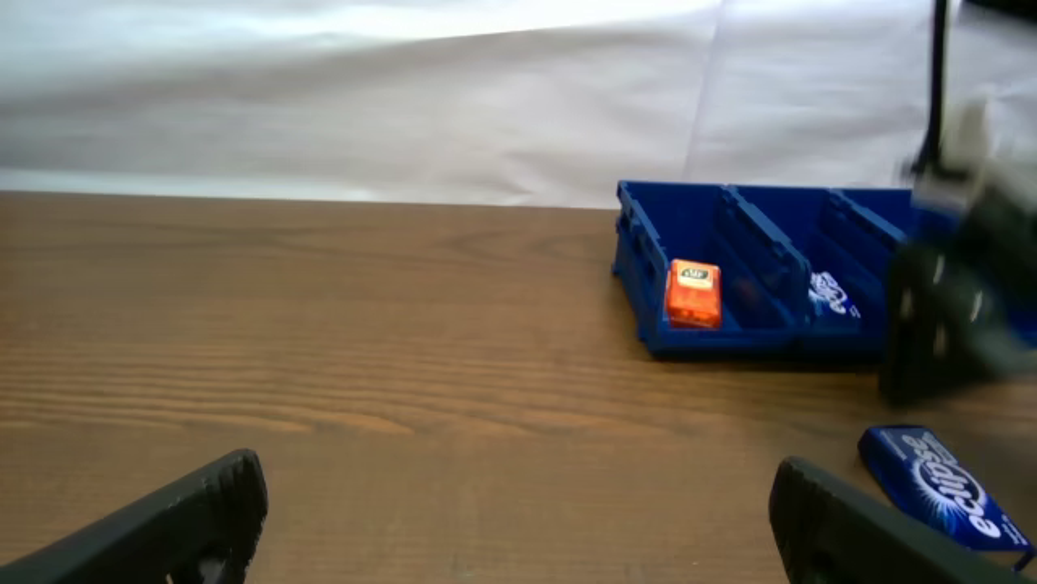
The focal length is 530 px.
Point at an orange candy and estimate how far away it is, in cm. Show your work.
Location: (694, 292)
Edge pixels: (666, 294), (720, 294)
Span in the image = 720 - 666 = 54 px
Physical span ≈ 4.0 cm
Distance = focal length × physical span / span in the image = 530 × 4.0 / 54 = 39.3 cm
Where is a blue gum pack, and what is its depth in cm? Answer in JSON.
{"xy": [832, 292], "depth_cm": 41.6}
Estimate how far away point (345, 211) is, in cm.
59.3
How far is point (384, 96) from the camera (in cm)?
55.7
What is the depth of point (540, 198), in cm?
61.4
